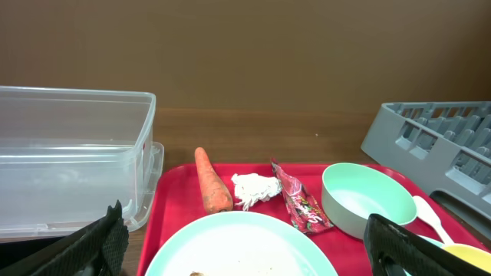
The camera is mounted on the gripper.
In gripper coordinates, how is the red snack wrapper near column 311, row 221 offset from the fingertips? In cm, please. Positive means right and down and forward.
(8.5, 16.8, 17.2)
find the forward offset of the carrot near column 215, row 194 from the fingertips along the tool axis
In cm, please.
17.9
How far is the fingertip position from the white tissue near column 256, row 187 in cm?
24.5
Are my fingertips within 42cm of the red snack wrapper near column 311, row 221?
Yep
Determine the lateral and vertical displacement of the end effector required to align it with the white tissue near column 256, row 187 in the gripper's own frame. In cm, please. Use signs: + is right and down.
(1.4, 13.6)
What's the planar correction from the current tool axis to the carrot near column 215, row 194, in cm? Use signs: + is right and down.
(-3.8, 12.8)
